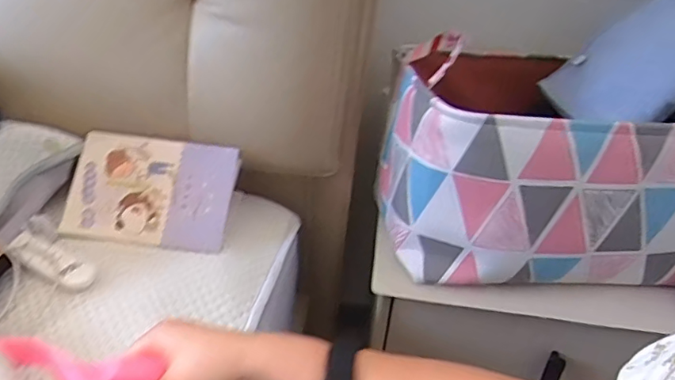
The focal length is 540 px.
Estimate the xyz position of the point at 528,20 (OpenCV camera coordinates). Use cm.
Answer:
(29.0, -25.7, 82.3)

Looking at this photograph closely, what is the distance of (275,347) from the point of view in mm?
421

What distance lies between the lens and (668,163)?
1.904 ft

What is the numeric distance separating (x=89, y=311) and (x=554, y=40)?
815 mm

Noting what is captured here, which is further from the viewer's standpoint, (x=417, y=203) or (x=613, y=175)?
(x=417, y=203)

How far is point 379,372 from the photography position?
411mm

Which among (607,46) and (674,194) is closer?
(674,194)

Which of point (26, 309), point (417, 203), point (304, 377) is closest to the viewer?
point (304, 377)

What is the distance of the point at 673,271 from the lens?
671 millimetres

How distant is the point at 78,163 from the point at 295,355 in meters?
0.453

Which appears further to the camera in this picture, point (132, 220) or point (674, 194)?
point (132, 220)

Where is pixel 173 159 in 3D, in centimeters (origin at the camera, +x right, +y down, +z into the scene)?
(-21.3, -4.0, 70.7)

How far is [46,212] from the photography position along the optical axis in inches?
26.83

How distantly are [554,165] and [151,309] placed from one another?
0.454 m

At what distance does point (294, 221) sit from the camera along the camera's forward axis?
0.771 m

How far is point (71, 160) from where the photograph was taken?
0.711 meters

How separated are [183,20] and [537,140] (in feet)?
1.467

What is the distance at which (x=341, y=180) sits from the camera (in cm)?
77.7

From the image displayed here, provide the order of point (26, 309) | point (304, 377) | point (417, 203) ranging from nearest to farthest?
point (304, 377), point (26, 309), point (417, 203)

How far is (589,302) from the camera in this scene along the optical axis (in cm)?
68.0

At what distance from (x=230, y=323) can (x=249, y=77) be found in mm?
290

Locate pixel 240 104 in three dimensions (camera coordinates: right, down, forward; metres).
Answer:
(-0.122, -0.107, 0.681)

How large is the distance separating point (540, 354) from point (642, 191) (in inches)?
10.17
